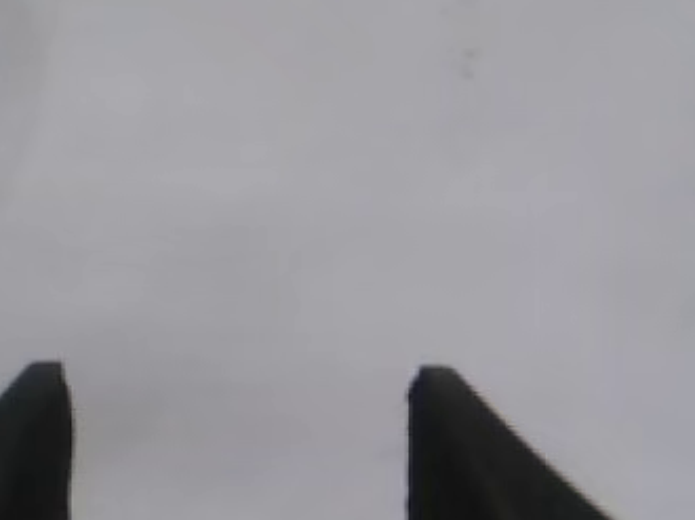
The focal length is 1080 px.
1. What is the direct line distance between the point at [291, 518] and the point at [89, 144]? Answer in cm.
16.1 centimetres
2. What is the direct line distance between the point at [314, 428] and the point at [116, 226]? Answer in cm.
10.3 centimetres
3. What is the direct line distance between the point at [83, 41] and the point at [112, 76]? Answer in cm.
2.4 centimetres
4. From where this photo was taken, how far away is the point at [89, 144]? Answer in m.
0.404 metres
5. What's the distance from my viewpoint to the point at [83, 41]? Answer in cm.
43.0 centimetres
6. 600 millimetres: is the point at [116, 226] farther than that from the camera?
no
